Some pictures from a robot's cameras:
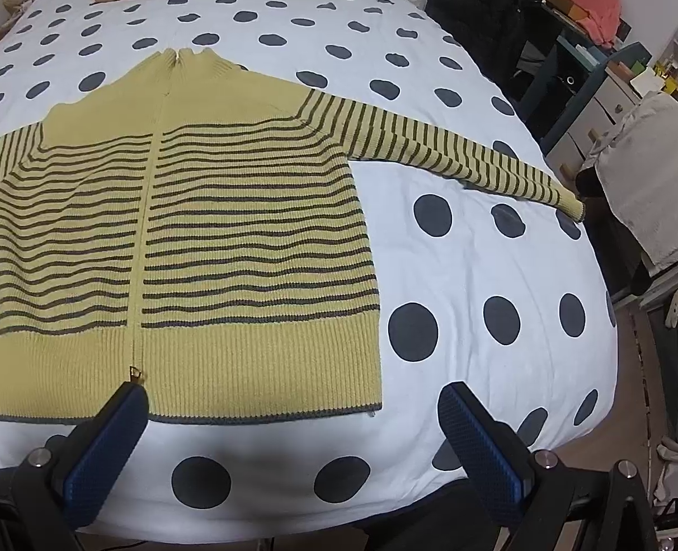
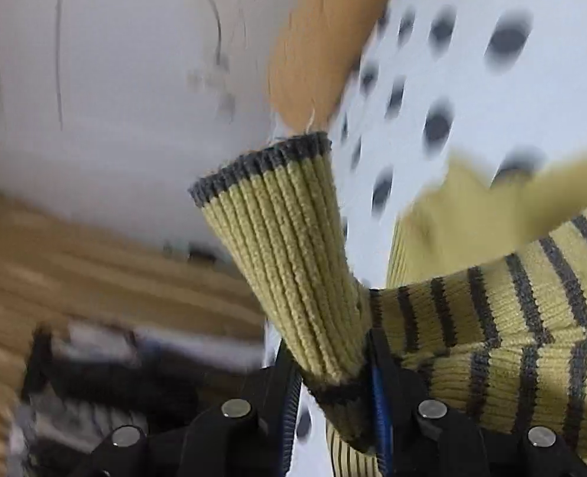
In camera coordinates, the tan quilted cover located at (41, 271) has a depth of 1770 mm.
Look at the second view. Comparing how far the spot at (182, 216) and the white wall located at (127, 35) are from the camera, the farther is the spot at (182, 216).
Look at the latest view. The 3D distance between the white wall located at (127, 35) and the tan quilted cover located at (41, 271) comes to 1380 mm.
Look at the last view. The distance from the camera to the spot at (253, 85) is 1738 mm.
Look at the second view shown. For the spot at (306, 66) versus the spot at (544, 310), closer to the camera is the spot at (544, 310).
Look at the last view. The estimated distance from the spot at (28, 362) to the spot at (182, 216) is 1333 mm.
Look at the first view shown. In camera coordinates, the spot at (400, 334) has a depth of 363 mm.
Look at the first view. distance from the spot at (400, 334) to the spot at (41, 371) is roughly 389 mm
